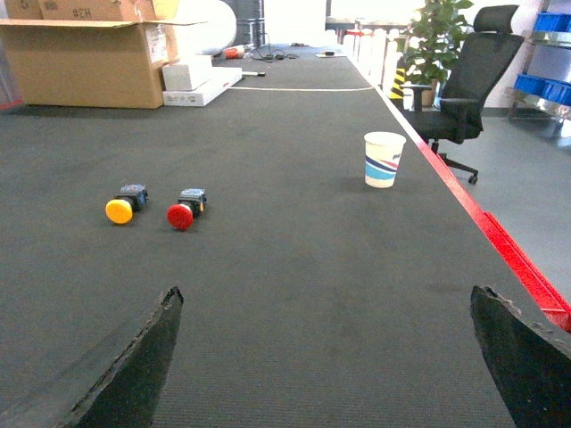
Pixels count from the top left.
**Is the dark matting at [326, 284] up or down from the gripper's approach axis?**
down

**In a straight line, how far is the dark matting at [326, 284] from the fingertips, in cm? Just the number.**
34.6

